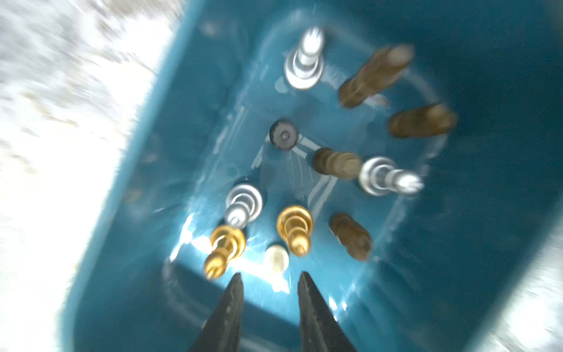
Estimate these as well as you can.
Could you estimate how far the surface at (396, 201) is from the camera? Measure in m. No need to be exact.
0.15 metres.
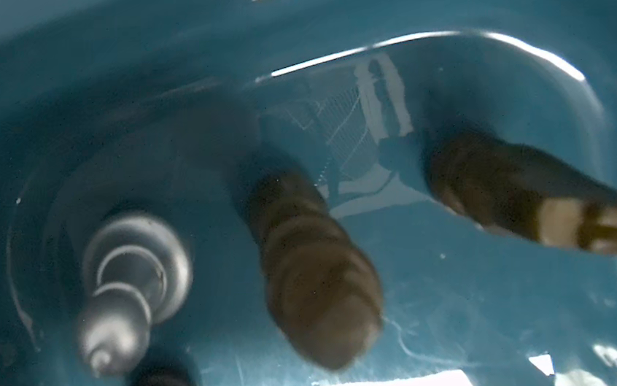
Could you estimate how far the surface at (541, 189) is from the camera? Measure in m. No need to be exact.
0.09 metres.
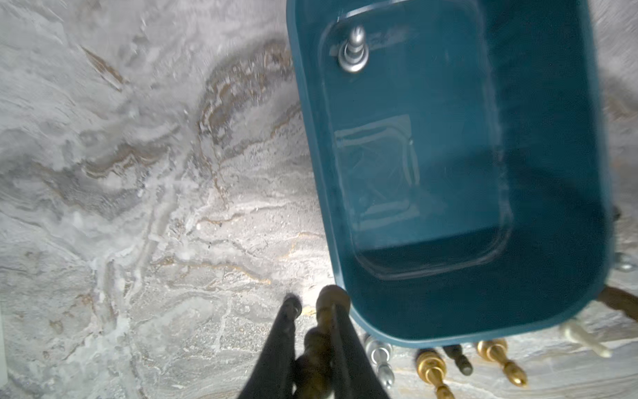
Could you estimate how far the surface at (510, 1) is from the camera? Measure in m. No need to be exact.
0.16 metres.
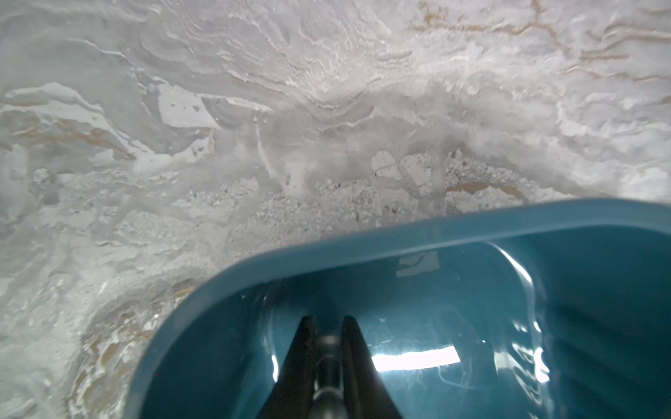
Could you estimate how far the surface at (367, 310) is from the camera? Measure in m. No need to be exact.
0.11 metres.
